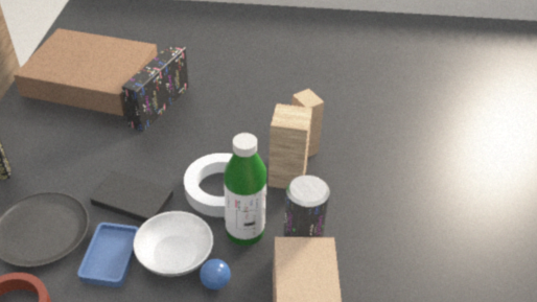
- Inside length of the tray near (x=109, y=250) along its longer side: 89 millimetres
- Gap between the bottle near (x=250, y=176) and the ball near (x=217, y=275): 52 millimetres
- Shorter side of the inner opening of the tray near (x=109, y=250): 54 millimetres
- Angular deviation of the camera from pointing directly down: 47°
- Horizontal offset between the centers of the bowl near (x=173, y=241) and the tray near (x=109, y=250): 90 millimetres
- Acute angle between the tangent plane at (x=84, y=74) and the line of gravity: 90°
